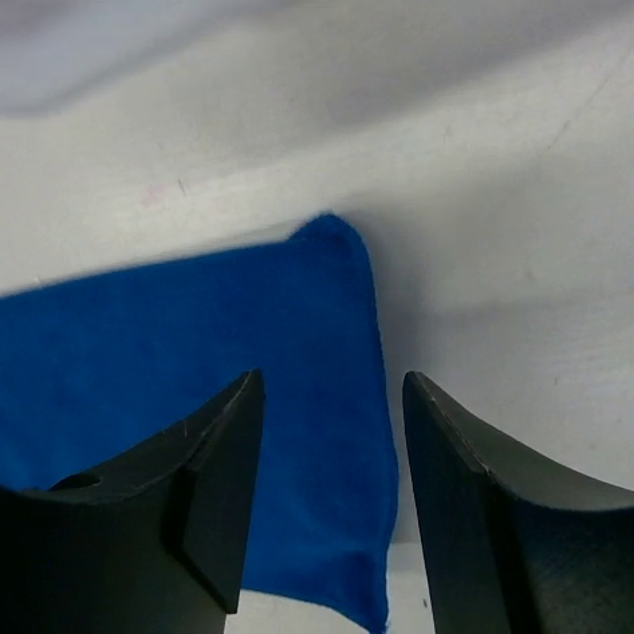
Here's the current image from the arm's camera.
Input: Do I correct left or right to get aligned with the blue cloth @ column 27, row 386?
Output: Left.
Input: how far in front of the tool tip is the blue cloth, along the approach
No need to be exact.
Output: 6 cm.
